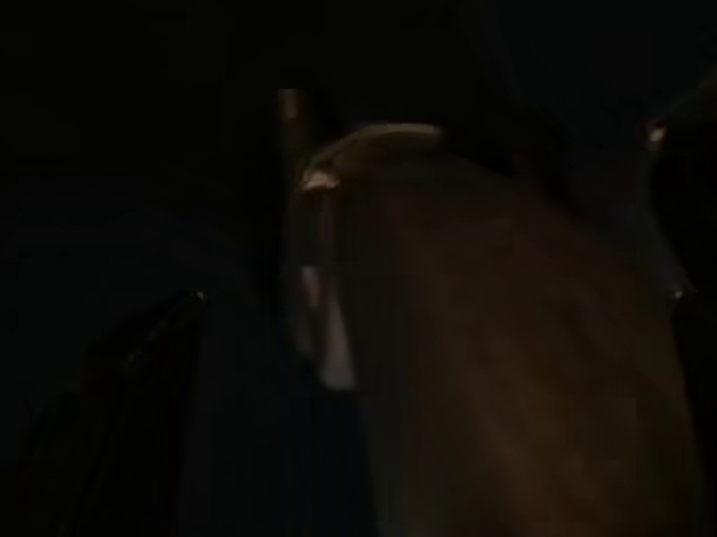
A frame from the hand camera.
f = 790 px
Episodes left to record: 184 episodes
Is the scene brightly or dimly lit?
The scene is very dimly lit.
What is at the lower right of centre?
It is a large, blurry brownish shape, too dark to identify for certain.
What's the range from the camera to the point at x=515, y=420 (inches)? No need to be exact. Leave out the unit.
5
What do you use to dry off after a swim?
A towel
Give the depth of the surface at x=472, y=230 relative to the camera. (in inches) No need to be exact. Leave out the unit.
8
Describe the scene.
The photo is very dark and blurry. A large, dim brownish shape with a rounded top fills much of the middle and right, with a few pale highlights near its upper left. Dark shapes, probably parts of the gripper, show at the left and right edges.
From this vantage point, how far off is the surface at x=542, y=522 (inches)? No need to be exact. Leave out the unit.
5
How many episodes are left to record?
There are 184 episodes left to record.
